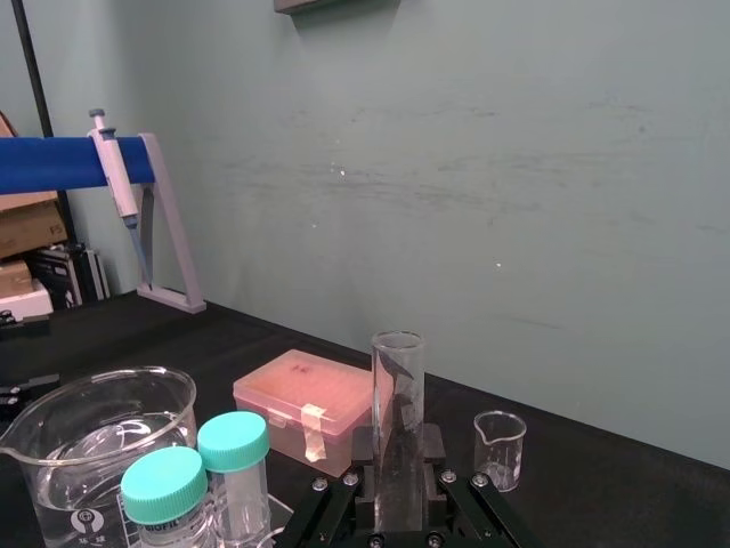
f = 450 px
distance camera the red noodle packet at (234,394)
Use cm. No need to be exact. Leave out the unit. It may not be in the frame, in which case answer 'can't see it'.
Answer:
can't see it
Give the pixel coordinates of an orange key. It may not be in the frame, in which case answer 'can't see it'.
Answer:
can't see it
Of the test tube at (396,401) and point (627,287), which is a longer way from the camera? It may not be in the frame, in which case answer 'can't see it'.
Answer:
point (627,287)
